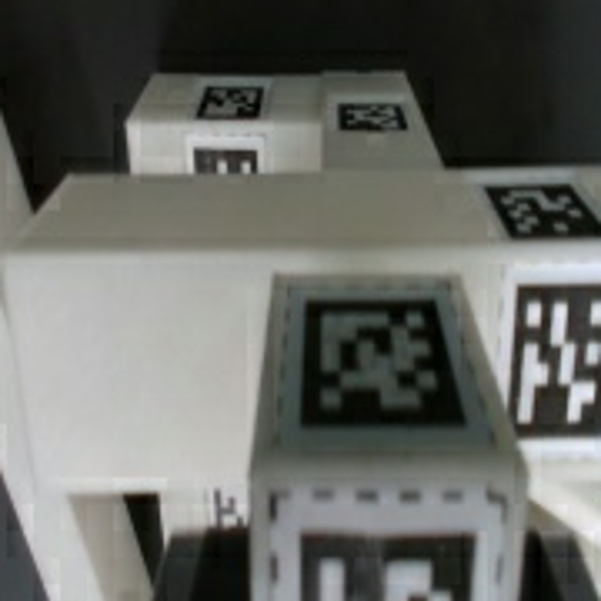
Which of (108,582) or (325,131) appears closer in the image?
(325,131)

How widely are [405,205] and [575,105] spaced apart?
114 mm

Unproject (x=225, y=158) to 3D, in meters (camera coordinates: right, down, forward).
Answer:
(-0.024, -0.025, 0.168)

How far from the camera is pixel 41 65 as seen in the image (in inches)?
7.75

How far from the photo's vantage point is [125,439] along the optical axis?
110mm

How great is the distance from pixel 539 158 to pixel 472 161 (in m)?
0.025

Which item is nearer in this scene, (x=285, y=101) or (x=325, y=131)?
(x=325, y=131)

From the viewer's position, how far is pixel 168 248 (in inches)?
4.04

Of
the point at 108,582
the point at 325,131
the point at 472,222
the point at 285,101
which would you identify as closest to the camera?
the point at 472,222

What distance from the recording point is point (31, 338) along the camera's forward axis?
10.7cm

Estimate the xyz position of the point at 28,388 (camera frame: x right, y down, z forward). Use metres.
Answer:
(-0.054, 0.010, 0.109)

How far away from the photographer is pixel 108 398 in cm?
10.9

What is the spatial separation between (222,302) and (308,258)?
0.057 ft

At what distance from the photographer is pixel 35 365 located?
10.8cm

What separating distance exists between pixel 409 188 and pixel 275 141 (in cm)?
5.9

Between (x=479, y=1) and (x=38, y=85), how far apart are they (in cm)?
16.0

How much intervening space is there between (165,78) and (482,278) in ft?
0.423

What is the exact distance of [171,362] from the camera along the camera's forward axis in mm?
106

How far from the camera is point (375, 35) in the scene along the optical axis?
0.616ft

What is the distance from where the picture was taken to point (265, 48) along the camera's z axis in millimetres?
191

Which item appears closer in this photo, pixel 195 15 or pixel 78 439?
pixel 78 439

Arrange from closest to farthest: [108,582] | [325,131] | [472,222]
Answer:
1. [472,222]
2. [325,131]
3. [108,582]

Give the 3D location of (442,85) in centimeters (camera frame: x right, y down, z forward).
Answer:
(5.2, -4.5, 19.0)
